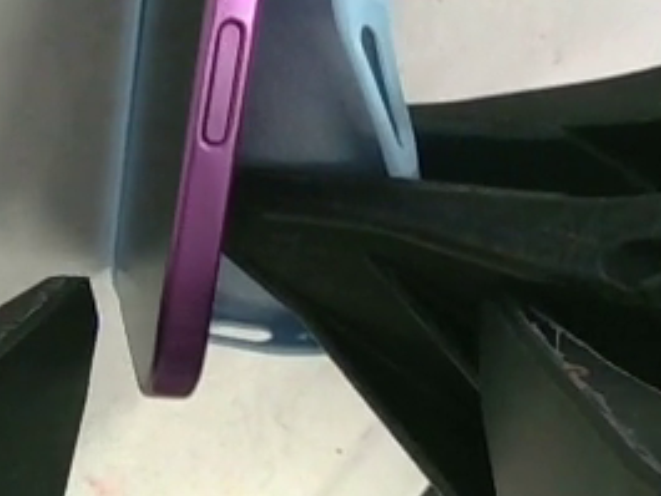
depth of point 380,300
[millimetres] Somewhere near 158 mm.
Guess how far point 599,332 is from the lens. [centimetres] Close to 13.5 cm.
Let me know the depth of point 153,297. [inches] 6.1 in.
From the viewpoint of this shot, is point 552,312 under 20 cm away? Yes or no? Yes
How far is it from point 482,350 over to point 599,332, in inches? About 0.7 in, straight-line.
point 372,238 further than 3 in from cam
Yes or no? Yes
